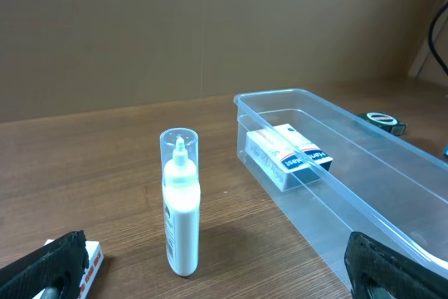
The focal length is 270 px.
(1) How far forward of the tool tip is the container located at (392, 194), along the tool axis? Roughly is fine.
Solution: around 20 cm
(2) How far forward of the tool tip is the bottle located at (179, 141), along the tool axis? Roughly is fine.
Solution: around 11 cm
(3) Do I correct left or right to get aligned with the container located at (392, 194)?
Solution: right
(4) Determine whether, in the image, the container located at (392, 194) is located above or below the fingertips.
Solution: above
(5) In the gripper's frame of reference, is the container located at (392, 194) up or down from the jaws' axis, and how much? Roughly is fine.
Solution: 12 cm down
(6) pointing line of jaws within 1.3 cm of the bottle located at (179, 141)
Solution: no
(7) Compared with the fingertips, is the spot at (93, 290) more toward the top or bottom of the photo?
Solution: bottom
